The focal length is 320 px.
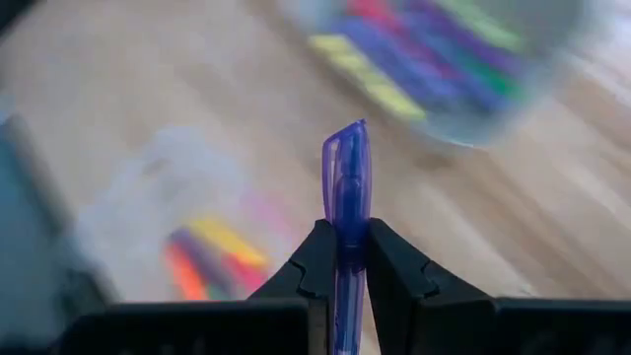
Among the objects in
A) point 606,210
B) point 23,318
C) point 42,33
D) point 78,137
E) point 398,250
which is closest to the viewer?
point 398,250

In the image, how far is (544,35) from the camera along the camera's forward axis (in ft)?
0.934

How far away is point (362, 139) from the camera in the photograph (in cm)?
10.0

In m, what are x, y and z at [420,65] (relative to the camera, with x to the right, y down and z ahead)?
(0.088, -0.100, 0.281)

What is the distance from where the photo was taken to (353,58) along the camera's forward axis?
0.961 feet

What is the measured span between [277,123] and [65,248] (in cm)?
26.5

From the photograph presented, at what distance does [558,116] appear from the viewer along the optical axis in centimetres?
27.4

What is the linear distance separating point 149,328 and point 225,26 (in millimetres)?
371

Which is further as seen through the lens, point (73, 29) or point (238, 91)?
point (73, 29)

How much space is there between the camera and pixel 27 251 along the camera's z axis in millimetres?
345

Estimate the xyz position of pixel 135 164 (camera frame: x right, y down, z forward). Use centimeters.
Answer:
(-19.8, -1.6, 34.0)

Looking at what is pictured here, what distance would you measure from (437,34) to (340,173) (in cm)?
24.5

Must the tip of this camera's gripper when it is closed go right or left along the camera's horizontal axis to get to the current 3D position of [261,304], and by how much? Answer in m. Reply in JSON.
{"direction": "left", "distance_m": 0.017}

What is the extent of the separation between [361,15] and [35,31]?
0.404 meters

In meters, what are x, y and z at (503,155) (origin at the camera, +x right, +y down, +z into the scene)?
(0.159, -0.021, 0.277)

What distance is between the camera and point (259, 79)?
1.081ft

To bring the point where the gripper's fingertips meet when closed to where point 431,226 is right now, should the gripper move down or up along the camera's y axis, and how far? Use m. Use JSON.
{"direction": "down", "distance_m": 0.023}

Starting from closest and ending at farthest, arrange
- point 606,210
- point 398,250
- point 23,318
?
1. point 398,250
2. point 606,210
3. point 23,318

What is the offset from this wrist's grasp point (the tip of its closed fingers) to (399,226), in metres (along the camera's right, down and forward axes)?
(0.060, 0.024, 0.176)

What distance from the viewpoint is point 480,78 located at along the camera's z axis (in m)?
0.277

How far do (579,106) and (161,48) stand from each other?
0.419 m

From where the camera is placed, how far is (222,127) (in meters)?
0.329

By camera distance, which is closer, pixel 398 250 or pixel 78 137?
pixel 398 250

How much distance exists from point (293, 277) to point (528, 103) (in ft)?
0.980

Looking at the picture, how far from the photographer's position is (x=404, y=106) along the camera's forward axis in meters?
0.286

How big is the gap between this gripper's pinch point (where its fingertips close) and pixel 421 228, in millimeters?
191

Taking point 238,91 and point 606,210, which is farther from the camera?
point 238,91
